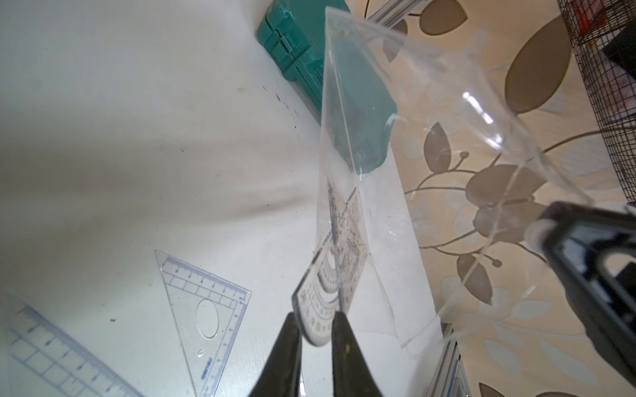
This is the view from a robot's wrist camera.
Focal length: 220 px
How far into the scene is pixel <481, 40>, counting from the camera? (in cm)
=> 44.8 cm
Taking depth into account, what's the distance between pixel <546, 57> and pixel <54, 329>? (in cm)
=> 68.4 cm
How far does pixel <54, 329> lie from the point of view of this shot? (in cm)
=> 11.9 cm
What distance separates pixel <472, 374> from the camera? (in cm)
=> 53.9 cm
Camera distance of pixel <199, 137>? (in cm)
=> 19.7 cm
